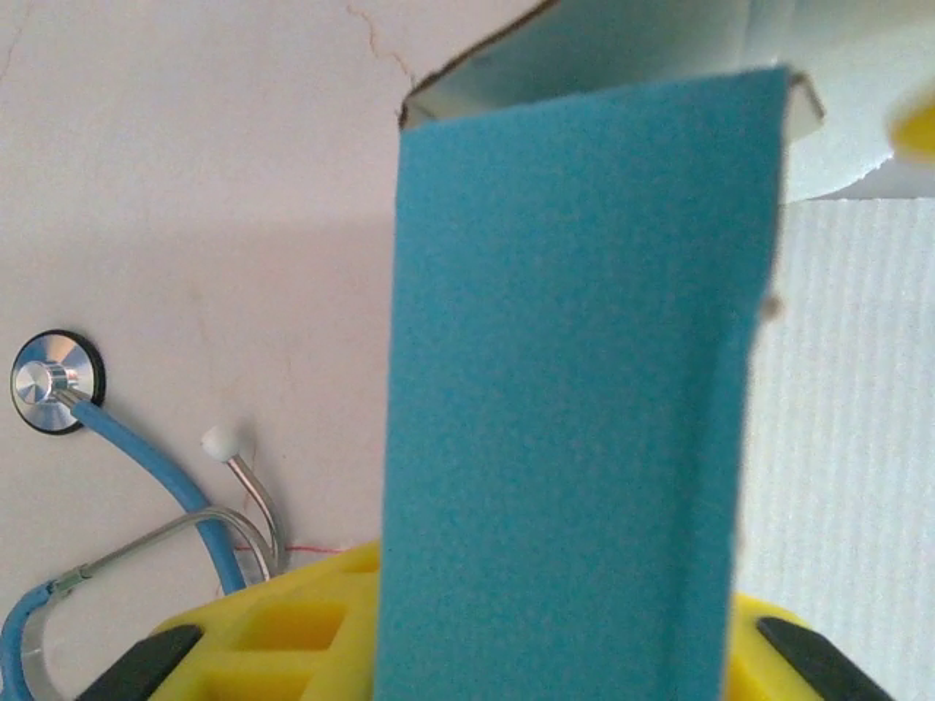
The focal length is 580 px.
Operator: how much distance between gripper fingers and the stethoscope
Answer in metres.
Robot: 0.234 m
Operator: Could you tell me how far to the left or right the thin card paper box located at (586, 234) is from the fingers in metres?
Robot: right 0.007 m
Operator: Based on the wrist camera, what up or down move of the end effector aligns it with the thin card paper box located at (586, 234) in metres?
Robot: up 0.062 m
